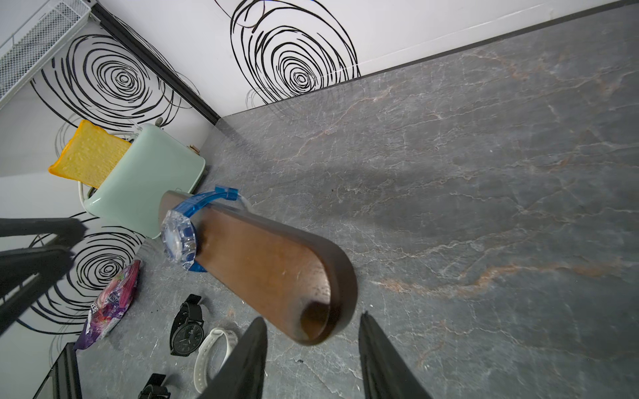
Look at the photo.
The black watch at pixel (187, 333) appears at a camera distance of 32.2 cm.
To bring the tool in line with the black watch at pixel (187, 333), nudge it left.
Viewed through the wrist-mounted camera, the black watch at pixel (187, 333) is displaced vertically from the gripper's boresight by 21.8 cm down.
